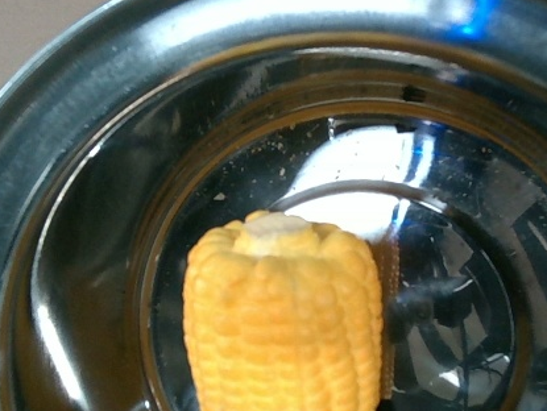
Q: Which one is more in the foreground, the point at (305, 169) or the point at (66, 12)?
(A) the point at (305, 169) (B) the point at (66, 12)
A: A
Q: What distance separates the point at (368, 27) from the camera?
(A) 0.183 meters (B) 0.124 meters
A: B
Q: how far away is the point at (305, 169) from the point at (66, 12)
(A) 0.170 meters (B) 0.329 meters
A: A
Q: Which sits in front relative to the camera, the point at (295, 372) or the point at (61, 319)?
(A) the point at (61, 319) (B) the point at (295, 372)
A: B
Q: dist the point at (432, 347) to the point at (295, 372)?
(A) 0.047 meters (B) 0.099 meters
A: B
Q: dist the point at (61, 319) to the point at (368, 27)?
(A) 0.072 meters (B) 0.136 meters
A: B
